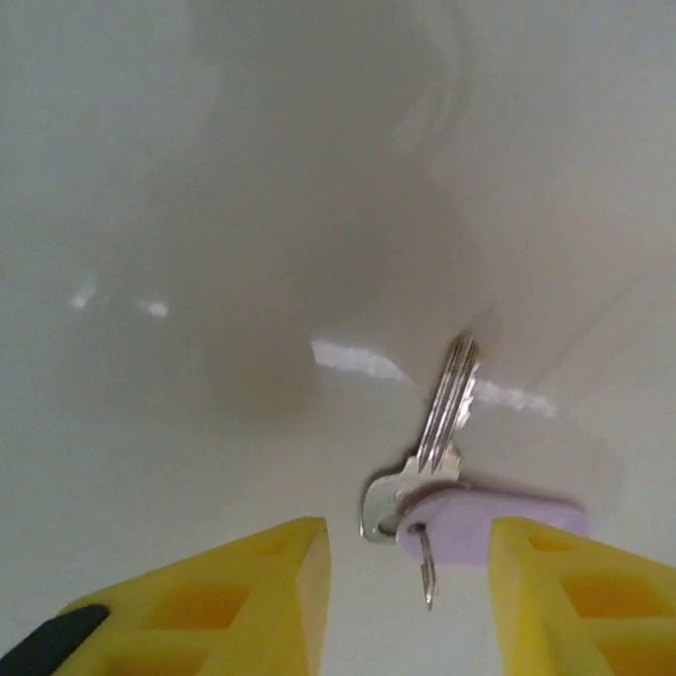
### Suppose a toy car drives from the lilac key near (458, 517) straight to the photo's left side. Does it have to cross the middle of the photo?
yes

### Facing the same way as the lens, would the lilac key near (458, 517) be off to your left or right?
right

